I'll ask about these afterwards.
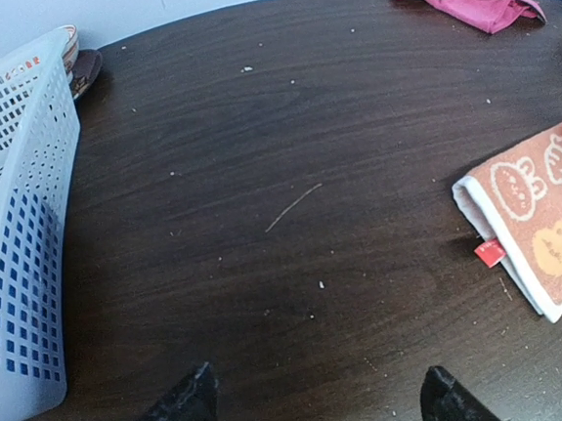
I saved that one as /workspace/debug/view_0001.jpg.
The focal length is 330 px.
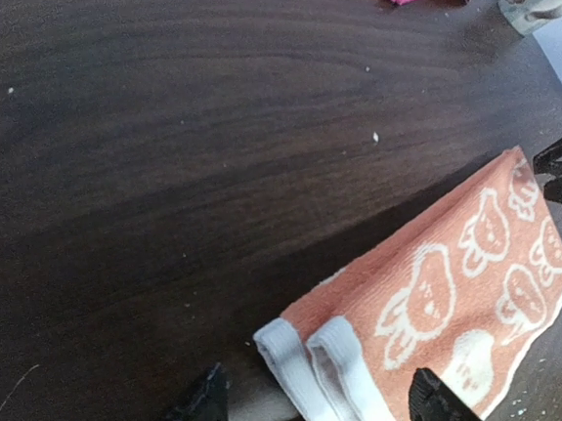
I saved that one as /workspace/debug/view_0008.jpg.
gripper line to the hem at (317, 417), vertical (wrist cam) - down 3.3 cm
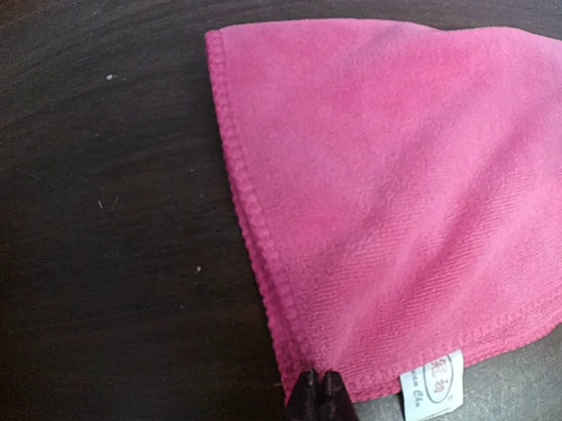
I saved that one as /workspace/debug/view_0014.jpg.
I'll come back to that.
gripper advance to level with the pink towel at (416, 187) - 4.3 cm
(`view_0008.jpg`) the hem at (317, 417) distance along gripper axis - 0.8 cm
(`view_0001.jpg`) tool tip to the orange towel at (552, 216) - 23.5 cm
